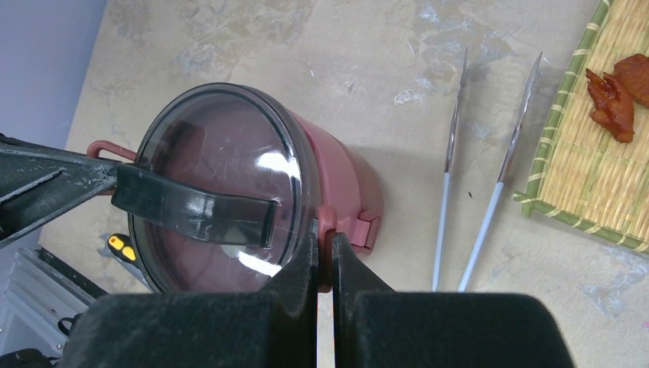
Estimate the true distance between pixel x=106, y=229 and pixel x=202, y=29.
0.330 meters
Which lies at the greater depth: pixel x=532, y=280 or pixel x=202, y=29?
Pixel x=202, y=29
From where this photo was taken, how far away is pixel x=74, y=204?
0.218 meters
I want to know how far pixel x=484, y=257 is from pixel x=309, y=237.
0.225 meters
